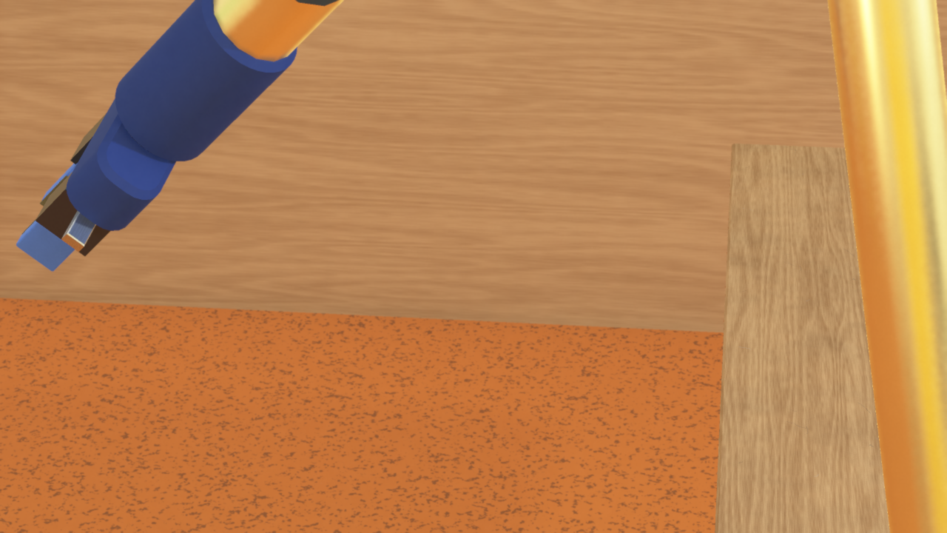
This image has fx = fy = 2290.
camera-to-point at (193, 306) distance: 4072 mm
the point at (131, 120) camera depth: 1017 mm
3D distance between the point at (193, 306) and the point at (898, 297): 3241 mm
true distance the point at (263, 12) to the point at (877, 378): 296 mm
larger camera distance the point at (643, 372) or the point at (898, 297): the point at (643, 372)
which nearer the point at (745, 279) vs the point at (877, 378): the point at (877, 378)
